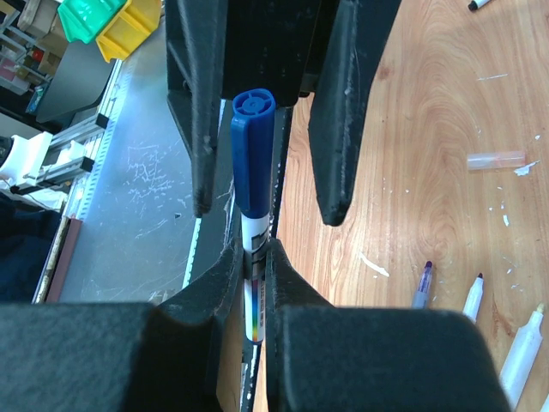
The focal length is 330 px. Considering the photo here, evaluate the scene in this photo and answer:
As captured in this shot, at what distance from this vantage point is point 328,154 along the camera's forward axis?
10.7 cm

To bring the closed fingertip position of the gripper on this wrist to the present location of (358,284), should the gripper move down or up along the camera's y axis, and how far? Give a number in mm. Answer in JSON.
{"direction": "down", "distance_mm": 52}

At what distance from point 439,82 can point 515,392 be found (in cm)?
26.0

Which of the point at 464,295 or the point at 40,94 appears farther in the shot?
the point at 40,94

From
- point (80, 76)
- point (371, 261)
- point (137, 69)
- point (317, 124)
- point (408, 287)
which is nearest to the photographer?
point (317, 124)

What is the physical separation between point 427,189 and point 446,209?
24 mm

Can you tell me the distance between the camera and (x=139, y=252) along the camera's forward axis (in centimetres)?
50.9

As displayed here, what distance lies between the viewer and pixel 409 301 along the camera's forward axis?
0.27 m

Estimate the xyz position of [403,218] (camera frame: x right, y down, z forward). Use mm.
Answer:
(116, 13, 295)

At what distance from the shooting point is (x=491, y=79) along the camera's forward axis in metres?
0.29

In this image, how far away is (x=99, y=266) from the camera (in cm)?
56.1

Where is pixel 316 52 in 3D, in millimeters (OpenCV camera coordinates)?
(19, -66, 145)

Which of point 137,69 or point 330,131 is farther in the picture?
point 137,69

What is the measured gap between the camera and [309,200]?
14.21 inches

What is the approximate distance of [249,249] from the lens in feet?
0.41

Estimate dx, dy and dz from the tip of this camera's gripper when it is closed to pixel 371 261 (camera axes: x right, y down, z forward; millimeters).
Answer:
(96, 32, 149)

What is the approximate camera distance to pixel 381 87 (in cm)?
35.7

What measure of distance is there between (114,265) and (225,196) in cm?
24.4

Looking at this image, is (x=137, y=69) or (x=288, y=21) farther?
(x=137, y=69)

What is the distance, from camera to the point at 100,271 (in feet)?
1.82

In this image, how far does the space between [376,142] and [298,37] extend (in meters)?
0.22

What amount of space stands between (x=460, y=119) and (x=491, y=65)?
56 mm

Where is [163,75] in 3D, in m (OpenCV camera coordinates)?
(-0.223, -0.262, 0.681)

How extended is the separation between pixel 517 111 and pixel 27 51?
16.685 ft

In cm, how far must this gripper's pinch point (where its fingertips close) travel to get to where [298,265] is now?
19.9

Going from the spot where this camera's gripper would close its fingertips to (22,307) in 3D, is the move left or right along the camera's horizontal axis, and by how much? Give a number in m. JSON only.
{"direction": "left", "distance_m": 0.019}

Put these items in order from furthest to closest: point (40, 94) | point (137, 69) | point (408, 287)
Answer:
point (40, 94) → point (137, 69) → point (408, 287)
